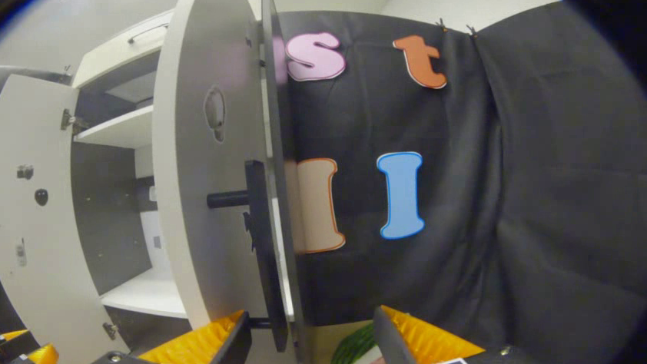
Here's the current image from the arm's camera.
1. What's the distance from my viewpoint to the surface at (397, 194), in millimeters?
Approx. 708 mm
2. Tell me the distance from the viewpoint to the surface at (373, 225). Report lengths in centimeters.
Approx. 70.9 cm
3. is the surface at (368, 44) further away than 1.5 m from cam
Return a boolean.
False
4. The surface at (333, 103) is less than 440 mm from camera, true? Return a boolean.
False
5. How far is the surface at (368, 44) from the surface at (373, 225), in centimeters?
Approx. 68.8 cm
